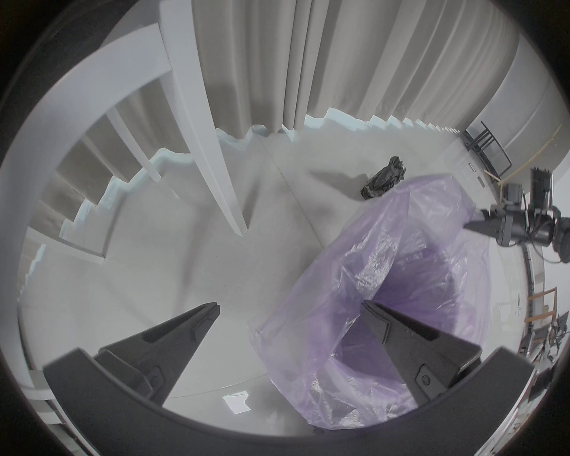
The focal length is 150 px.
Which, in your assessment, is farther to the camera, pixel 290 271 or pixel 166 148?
pixel 166 148

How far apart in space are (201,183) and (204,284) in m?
0.30

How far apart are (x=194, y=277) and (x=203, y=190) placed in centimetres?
25.4

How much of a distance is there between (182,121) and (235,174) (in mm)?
365

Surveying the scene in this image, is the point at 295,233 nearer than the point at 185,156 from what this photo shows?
Yes

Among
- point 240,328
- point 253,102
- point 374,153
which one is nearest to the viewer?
point 240,328

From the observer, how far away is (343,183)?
0.48 metres

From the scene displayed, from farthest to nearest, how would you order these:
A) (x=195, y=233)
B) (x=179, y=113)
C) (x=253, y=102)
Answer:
(x=253, y=102) > (x=195, y=233) > (x=179, y=113)

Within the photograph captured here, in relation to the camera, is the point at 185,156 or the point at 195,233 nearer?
the point at 195,233

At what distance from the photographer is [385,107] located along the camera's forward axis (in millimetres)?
581

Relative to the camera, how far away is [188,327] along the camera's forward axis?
0.201 ft

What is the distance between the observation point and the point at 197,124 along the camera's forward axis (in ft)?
0.36

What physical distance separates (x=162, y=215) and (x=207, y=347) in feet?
1.25

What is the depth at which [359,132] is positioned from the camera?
61.7 centimetres

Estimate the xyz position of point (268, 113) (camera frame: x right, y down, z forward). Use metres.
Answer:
(-0.054, -0.389, 0.442)

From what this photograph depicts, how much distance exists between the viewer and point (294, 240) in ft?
1.30

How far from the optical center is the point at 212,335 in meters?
0.29

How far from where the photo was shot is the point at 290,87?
14.48 inches

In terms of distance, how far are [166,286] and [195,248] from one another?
12.7cm

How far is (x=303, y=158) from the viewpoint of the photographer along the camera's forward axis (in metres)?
0.51

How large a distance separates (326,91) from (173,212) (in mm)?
688

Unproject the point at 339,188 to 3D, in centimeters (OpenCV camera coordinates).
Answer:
(17.9, -13.0, 47.3)

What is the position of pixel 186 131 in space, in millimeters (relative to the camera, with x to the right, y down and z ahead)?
(-91, -90, 112)
